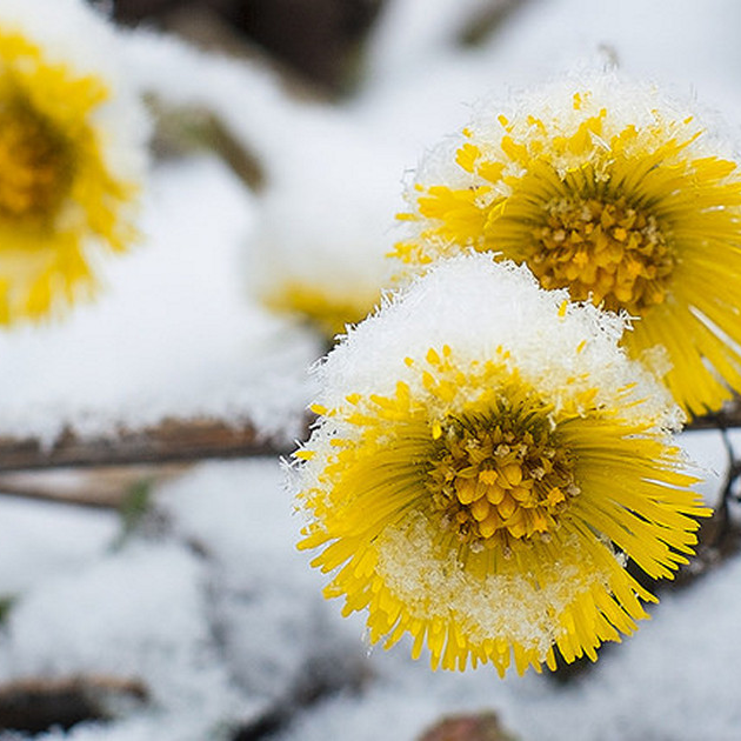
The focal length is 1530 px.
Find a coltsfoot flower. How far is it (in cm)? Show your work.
Position in the image: (494, 473)
Edges: (400, 295), (589, 655)
Apparent span = √((589 − 400)² + (655 − 295)²) = 407 px
True span ≈ 2.4 cm
Depth = focal length × true span ÷ apparent span = 1530 × 2.4 ÷ 407 = 9.0 cm
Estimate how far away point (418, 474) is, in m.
0.095
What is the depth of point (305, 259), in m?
0.151
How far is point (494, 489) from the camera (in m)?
0.093
